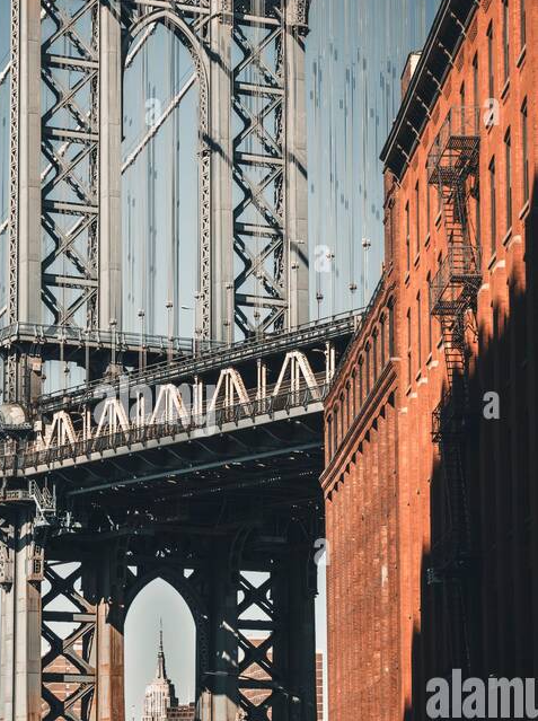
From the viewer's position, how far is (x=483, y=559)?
2220 inches

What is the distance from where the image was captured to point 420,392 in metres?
69.6

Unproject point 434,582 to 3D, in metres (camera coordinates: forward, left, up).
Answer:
(61.60, -4.37, -5.86)

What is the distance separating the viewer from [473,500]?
58226 millimetres

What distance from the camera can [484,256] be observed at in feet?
188

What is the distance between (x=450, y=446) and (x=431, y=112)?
12.4 m

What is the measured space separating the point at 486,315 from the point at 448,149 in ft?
16.3

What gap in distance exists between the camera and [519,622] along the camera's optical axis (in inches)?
1998

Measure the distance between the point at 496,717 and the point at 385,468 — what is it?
26.8 m

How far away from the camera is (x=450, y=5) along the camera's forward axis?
196 feet

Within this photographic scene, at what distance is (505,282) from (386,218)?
25.7 metres

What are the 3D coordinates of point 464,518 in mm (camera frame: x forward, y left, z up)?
(57631, -4805, -3894)

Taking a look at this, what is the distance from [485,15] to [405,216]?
53.5 feet

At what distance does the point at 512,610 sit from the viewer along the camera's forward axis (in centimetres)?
5198

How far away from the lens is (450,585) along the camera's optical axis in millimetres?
59581

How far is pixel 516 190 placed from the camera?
52.5 meters

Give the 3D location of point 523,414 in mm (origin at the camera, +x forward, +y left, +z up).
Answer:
(51081, -5543, -1185)
